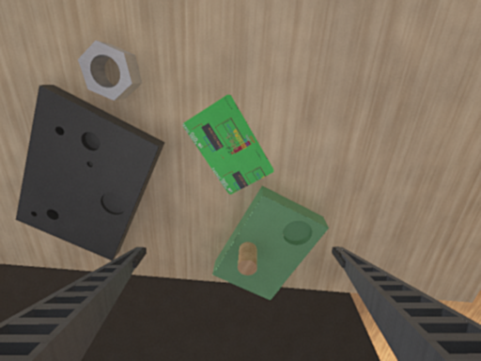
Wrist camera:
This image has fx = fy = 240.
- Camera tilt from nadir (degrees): 23
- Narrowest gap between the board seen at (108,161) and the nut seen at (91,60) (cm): 1.9
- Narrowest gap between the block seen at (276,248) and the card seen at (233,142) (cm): 0.7
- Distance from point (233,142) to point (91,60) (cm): 13.2
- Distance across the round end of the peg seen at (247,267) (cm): 1.8
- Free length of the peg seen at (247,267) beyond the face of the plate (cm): 2.7
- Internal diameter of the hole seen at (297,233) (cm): 2.9
